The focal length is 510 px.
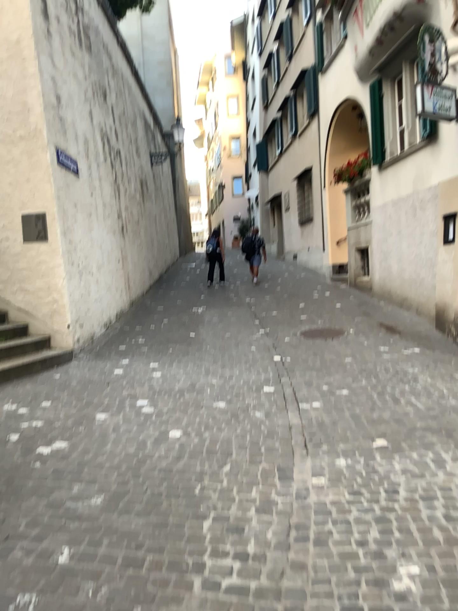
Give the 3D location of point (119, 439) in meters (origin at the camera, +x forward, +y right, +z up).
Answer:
(3.49, -0.75, -0.97)

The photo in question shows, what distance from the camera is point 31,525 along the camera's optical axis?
8.02ft

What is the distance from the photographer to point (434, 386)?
4.41 metres

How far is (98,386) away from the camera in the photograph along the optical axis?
15.6 feet

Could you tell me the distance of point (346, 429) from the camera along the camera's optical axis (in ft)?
11.9

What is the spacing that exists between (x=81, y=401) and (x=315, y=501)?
2.40 metres

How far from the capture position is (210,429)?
3.69m

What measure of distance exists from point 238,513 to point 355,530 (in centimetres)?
57

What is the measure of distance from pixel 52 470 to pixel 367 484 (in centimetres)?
183

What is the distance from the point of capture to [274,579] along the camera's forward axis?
202 centimetres

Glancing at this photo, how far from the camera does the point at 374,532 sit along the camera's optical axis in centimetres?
231

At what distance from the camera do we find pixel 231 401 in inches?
172

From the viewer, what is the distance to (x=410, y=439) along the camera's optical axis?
11.0ft

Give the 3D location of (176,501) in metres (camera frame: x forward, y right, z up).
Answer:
(2.66, -0.27, -1.06)

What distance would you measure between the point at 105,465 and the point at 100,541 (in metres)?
0.81

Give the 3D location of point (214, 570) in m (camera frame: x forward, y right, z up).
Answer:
(2.09, -0.05, -1.12)
